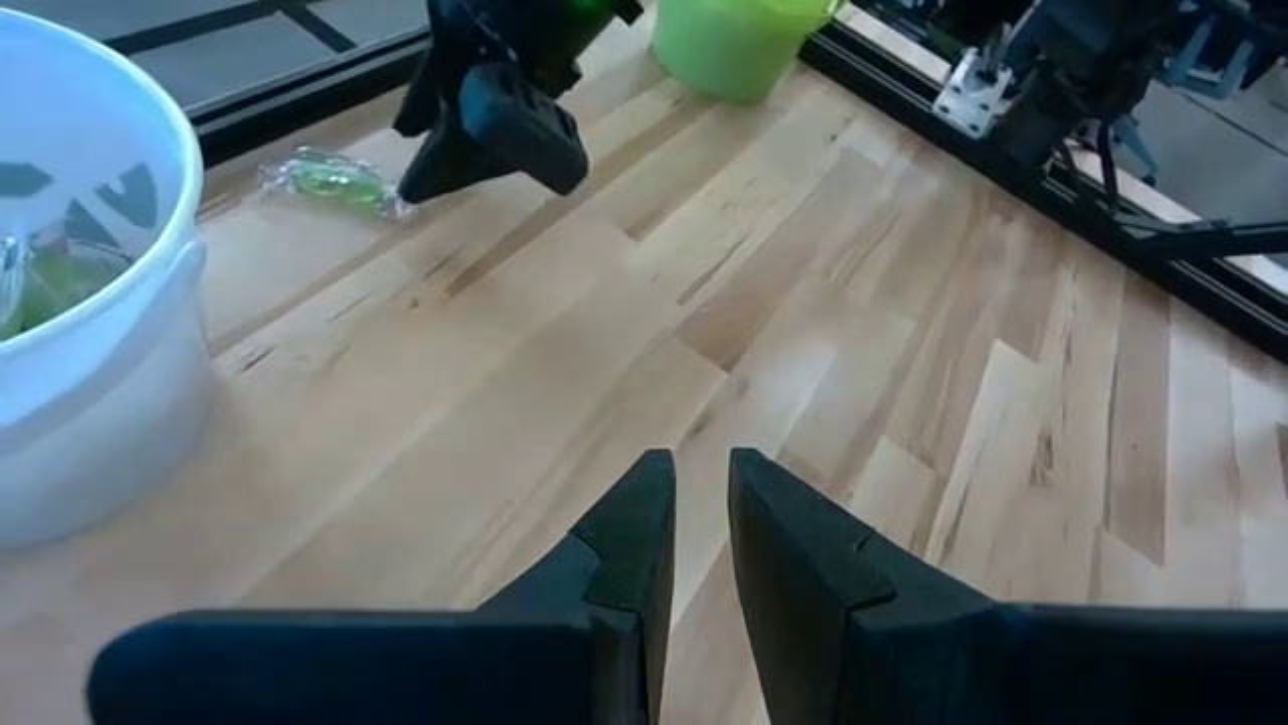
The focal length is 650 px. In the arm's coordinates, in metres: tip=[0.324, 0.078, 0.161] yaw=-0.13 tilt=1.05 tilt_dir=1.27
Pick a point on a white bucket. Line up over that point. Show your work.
White bucket: pixel (105, 373)
Going straight down, the gripper lands at: (546, 699)
Gap right in the picture ≈ -0.138 m
Gap up in the picture ≈ 0.051 m
Picture right, in the arm's axes = (cos(yaw), sin(yaw)) = (cos(-0.13), sin(-0.13)) = (0.992, -0.130)
Picture up, in the arm's axes = (-sin(yaw), cos(yaw)) = (0.130, 0.992)
Move = gap right × picture right + gap up × picture up = -0.138 × (0.992, -0.130) + 0.051 × (0.130, 0.992) = (-0.130, 0.069) m
Target = tip + move = (0.324, 0.078) + (-0.130, 0.069) = (0.194, 0.147) m
Distance to move = √((-0.130)² + 0.069²) = 0.147 m
Lined up to begin with (within 0.02 m)? 0.147 ≥ 0.02, so no
